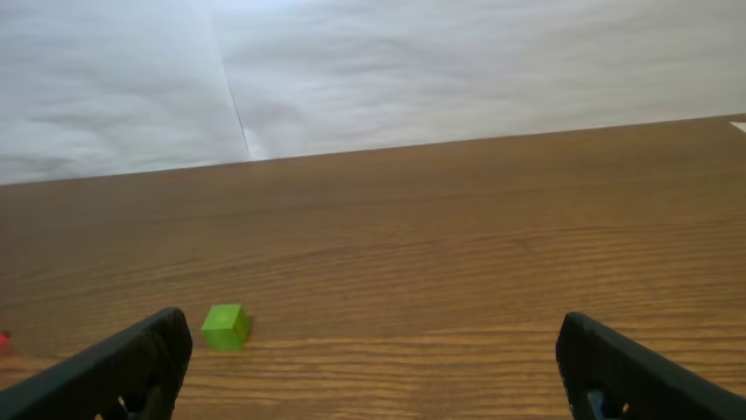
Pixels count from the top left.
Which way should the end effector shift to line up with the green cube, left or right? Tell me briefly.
Easy: left.
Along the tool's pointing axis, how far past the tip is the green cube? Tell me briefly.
About 0.159 metres.
